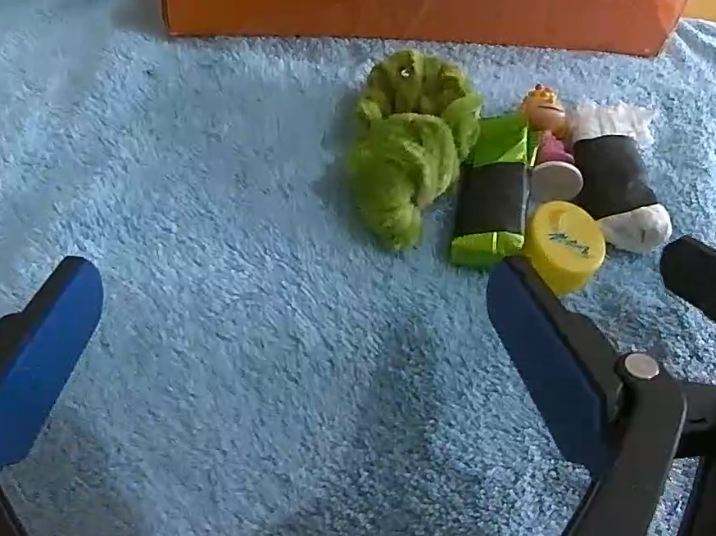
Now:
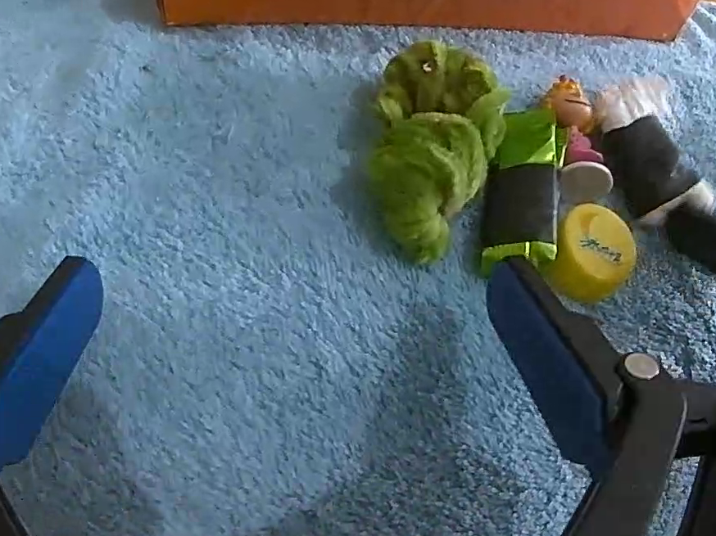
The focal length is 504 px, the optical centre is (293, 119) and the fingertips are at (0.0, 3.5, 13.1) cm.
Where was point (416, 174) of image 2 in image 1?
[390, 167]
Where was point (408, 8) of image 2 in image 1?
[393, 22]
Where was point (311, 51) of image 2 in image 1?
[302, 61]
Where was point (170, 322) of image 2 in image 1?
[162, 295]
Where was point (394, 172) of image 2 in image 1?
[370, 165]
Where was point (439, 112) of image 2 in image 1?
[414, 113]
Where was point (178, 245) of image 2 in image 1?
[172, 228]
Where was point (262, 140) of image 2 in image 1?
[252, 139]
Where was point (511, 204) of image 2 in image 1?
[484, 200]
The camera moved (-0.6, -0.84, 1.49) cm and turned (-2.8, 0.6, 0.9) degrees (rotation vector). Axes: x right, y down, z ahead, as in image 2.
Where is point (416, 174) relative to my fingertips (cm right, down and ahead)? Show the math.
Same point in image 1: (390, 167)
Lens distortion: small
Without the rotation = (390, 167) rotated by (2.8, -0.6, -0.9) degrees = (385, 141)
Shift in y = 141 − 174 = -33 px
Pixels from centre = 141 − 119 = 22 px
Depth = (focal length × move down − pixels from centre × move ahead) / shift = (504 × (-0.84) − 22 × 1.49) / (-33) = (-423.36 − 32.78) / (-33) = -456.14 / (-33) = 13.8 cm
Right of the camera ≈ 3.5 cm
Down from the camera ≈ 1.6 cm
Offset = (right, down, depth) − fingertips = (3.5, 1.6, 13.8) − (0.0, 3.5, 13.1) = (3.5, -1.9, 0.7) cm
Between the fingers? maybe
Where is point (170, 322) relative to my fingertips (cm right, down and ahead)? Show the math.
Same point in image 1: (162, 295)
Lens distortion: large, but it has little effect on this depth
Without the rotation = (162, 295) rotated by (2.8, -0.6, -0.9) degrees = (161, 270)
Shift in y = 270 − 322 = -52 px
Pixels from centre = 270 − 119 = 151 px
Depth = (focal length × move down − pixels from centre × move ahead) / shift = (504 × (-0.84) − 151 × 1.49) / (-52) = (-423.36 − 224.99) / (-52) = -648.35 / (-52) = 12.5 cm
Right of the camera ≈ -3.3 cm
Down from the camera ≈ 5.5 cm
Offset = (right, down, depth) − fingertips = (-3.3, 5.5, 12.5) − (0.0, 3.5, 13.1) = (-3.3, 2.0, -0.6) cm
Between the fingers? maybe
